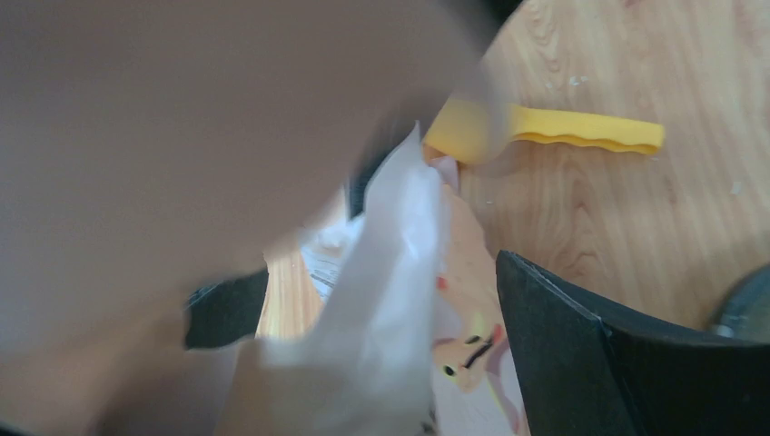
Input: From the tips of the fingers, how far is it to the yellow scoop? (Unit: inches) Number only.
Output: 9.2
